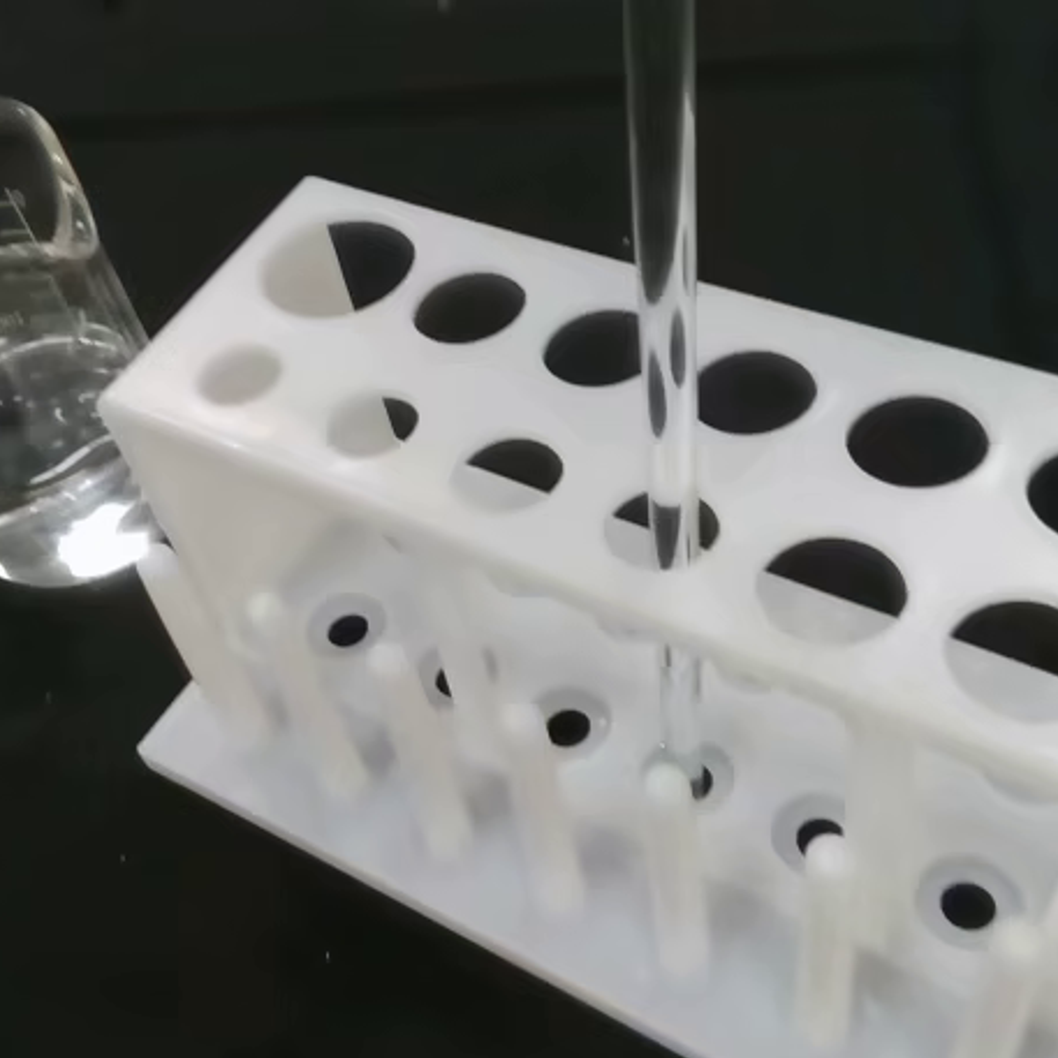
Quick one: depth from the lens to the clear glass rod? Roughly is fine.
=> Around 141 mm.
